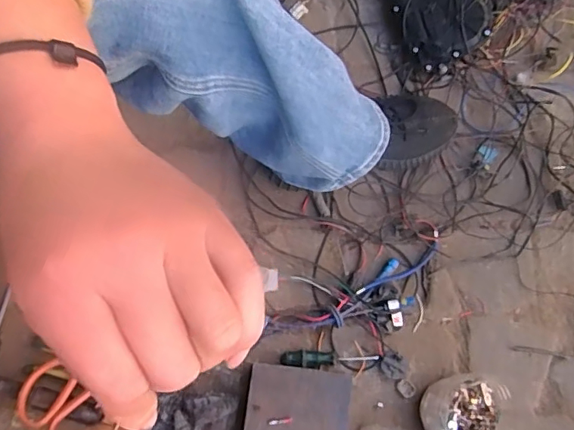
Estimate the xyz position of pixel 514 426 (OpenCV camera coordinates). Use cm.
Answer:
(28.1, 26.1, 65.0)

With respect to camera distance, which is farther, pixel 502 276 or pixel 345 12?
pixel 345 12

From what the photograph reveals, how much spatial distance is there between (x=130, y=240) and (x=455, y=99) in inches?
26.57

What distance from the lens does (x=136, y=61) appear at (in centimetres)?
36.7

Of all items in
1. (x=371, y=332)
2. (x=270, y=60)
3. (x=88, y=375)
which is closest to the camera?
(x=88, y=375)

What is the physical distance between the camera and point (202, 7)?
1.195ft

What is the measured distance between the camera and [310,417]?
1.973 ft

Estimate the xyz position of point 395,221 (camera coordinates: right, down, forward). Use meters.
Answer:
(0.146, 0.008, 0.716)

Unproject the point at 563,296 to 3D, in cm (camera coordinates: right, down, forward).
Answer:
(36.8, 10.9, 69.9)

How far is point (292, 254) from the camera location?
27.91 inches

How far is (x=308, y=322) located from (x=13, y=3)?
1.692ft

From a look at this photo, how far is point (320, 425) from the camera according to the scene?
23.56 inches

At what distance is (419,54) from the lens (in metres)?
0.758

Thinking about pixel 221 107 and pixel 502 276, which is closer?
pixel 221 107

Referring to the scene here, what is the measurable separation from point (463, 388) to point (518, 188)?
0.908 feet

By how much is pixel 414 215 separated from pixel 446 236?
5.1 cm

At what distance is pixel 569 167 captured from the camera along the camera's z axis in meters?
0.716

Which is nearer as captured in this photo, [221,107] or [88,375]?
[88,375]

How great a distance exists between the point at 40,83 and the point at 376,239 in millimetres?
544

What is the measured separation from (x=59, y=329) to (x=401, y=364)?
0.547 metres

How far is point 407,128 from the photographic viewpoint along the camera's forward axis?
2.220 feet

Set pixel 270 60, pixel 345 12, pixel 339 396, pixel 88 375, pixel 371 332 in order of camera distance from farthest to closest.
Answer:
pixel 345 12, pixel 371 332, pixel 339 396, pixel 270 60, pixel 88 375

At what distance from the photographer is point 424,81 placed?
76.4 centimetres
